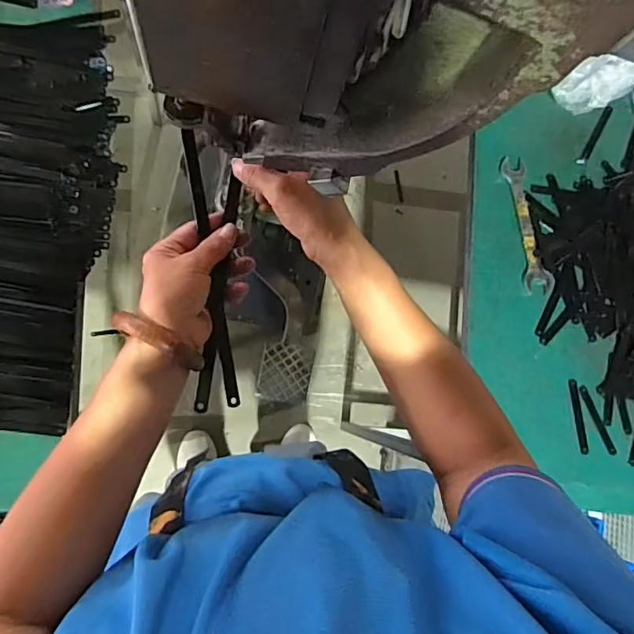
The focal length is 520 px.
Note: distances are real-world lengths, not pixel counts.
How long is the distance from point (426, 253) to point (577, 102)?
87.7 cm

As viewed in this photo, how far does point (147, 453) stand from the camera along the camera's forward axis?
40.5 cm

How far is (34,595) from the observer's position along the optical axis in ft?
1.108

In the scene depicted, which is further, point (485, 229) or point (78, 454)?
point (485, 229)

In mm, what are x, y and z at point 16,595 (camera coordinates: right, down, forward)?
(-193, 179, 334)

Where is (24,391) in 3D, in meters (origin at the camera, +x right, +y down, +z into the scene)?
(-0.387, 0.098, 0.688)

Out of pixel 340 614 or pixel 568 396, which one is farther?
pixel 568 396

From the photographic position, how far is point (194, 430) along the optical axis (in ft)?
4.788

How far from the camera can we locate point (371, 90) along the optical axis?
29.8 centimetres

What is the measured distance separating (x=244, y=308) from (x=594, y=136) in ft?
3.102

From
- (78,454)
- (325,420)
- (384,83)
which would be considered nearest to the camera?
(384,83)

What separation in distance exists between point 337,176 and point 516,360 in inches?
20.00

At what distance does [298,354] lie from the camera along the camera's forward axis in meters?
1.372

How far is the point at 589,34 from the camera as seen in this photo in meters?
0.180

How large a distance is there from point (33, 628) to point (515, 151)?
78.4cm

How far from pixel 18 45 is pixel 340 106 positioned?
2.098 ft

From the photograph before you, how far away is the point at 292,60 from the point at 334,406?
1334 mm

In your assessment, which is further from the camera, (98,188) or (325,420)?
(325,420)

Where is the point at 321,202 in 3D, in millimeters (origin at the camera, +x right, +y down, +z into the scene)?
(3, -90, 408)

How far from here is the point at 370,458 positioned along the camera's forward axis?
1493 millimetres

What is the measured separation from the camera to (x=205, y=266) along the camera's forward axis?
0.423m

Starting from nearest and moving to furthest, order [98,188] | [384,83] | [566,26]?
[566,26], [384,83], [98,188]

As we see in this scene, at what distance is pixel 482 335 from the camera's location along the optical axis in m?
0.737
